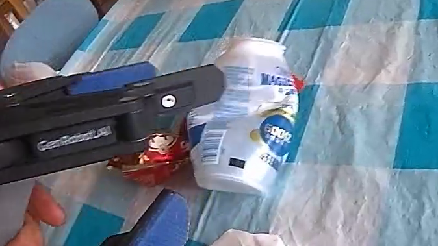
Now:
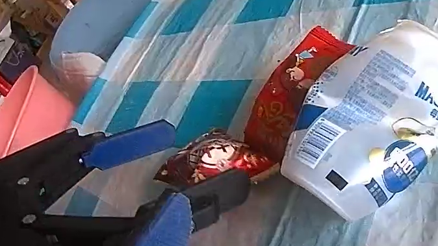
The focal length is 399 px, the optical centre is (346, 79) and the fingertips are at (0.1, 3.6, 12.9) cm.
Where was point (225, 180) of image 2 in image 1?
[163, 163]
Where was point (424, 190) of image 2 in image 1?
[323, 171]
